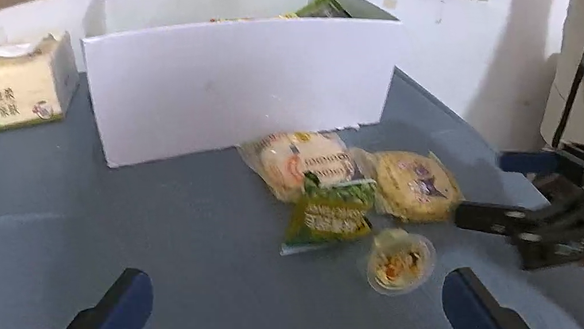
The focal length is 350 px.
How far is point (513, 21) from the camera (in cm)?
70.1
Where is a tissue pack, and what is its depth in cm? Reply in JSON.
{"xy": [11, 84], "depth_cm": 26.8}
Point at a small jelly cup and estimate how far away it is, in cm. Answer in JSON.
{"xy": [399, 259], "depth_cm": 21.4}
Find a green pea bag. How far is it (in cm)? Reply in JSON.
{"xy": [330, 213], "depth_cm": 23.2}
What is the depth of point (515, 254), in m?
0.262
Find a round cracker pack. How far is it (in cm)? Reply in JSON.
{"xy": [301, 161], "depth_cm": 28.7}
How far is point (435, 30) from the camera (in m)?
0.632
